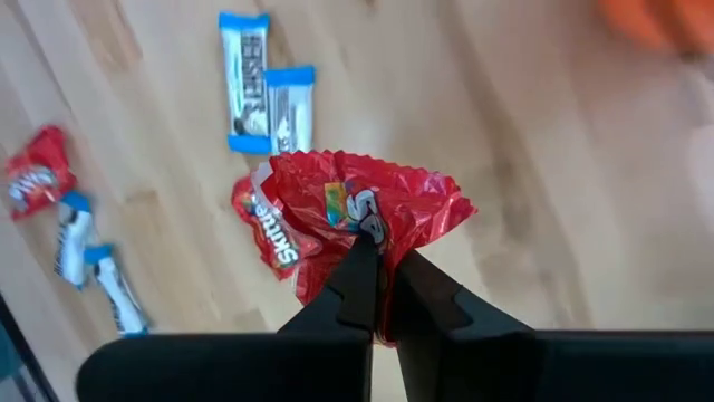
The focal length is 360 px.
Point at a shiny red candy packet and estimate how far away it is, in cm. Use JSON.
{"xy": [40, 178], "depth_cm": 30.1}
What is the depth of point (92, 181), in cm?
31.0
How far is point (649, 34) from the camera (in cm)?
18.6
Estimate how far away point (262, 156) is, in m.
0.27
